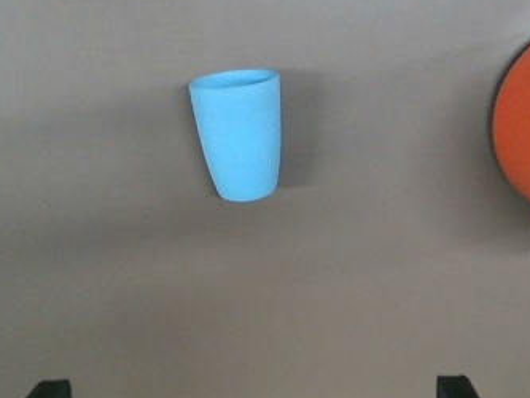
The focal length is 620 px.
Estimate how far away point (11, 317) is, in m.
0.646
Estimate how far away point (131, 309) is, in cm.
64.1
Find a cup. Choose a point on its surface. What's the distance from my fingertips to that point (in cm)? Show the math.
Where the fingertips would meet: at (256, 386), depth ≈ 16.4 cm
Cup: at (237, 104), depth ≈ 51.5 cm
Forward = object depth − fingertip depth = 51.5 − 16.4 = 35.1 cm
Right of the fingertips ≈ -3.8 cm
Down from the fingertips ≈ -10.8 cm
Distance = √(forward² + right² + down²) = √(35.1² + (-3.8)² + (-10.8)²) = 36.9 cm
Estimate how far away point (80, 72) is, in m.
0.579
